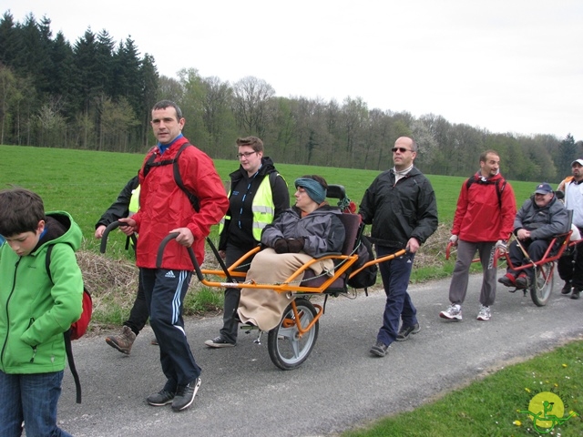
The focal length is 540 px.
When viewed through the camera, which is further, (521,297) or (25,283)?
(521,297)

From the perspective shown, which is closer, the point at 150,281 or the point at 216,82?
the point at 150,281

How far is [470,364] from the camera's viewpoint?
18.0 feet

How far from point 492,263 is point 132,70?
6701cm

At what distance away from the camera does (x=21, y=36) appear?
61500mm

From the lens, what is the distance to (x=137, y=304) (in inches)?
210

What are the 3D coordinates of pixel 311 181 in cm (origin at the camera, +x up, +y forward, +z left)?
(37, 545, -21)

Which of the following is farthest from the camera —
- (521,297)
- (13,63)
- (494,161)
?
(13,63)

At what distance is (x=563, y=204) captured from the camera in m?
8.71

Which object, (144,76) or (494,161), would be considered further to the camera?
(144,76)

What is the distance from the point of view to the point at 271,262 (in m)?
4.85

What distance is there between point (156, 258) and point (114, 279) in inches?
154

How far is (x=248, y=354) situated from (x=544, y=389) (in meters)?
2.75

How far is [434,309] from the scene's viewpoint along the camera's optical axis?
7.75 m

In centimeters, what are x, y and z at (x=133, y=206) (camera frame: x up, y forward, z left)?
(12, 548, 160)

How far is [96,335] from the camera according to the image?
18.8 feet

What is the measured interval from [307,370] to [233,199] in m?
1.86

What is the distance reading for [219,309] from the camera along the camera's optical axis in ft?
22.7

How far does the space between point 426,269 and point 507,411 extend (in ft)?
20.3

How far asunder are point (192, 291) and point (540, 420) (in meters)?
4.55

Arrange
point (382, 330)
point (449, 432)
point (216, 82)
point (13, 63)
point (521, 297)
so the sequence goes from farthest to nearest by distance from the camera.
1. point (216, 82)
2. point (13, 63)
3. point (521, 297)
4. point (382, 330)
5. point (449, 432)

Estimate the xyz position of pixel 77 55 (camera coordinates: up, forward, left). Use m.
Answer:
(19.78, 65.88, 25.98)

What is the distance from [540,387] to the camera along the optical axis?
4.72 meters
